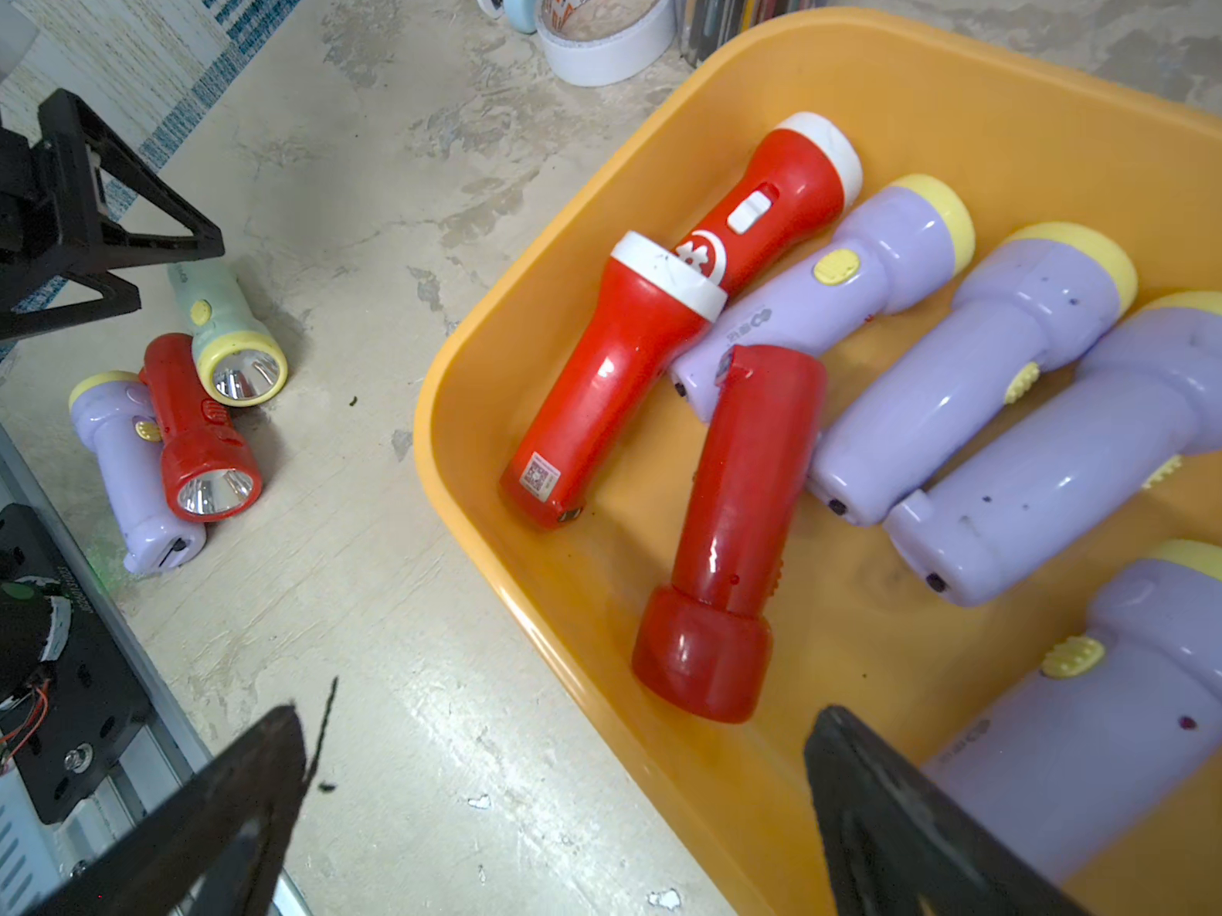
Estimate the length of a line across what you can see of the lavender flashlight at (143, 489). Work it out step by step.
Real size ≈ 12.6 cm
Edge pixels: (101, 373), (172, 568)
Apparent size = √((172 - 101)² + (568 - 373)²) = 208 px
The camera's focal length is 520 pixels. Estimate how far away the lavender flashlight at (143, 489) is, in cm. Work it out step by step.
Distance from the camera = focal length × real size / apparent size = 520 × 12.6 / 208 = 31.5 cm
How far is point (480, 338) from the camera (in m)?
0.217
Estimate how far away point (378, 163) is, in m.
0.374
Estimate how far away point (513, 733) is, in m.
0.231
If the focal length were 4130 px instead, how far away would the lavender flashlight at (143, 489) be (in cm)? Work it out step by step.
Distance from the camera = focal length × real size / apparent size = 4130 × 12.6 / 208 = 250.2 cm
